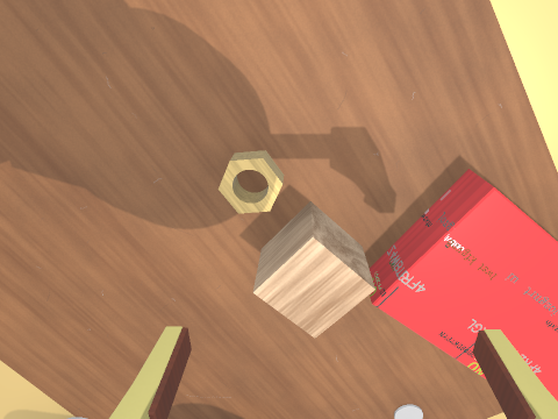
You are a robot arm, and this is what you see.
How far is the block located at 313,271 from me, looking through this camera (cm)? Close to 15.5 cm.
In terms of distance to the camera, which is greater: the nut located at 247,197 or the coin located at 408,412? That would be the coin.
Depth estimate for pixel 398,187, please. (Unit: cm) It's 17.7 cm away.
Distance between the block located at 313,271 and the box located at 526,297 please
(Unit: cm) Somewhere around 10.5 cm.
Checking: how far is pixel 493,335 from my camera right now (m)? The depth is 0.112 m.
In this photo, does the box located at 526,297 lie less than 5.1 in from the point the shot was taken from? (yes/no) no
